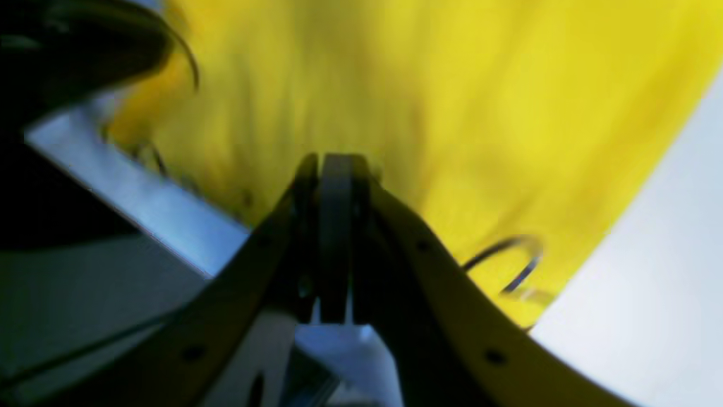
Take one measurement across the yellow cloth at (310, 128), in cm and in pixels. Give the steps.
Actual span: about 27.0 cm
Edge pixels: (109, 128), (681, 128)
Span in the image = 681 - 109 = 572 px
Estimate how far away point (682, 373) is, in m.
0.150
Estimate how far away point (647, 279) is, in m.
0.150
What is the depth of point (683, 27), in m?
0.133
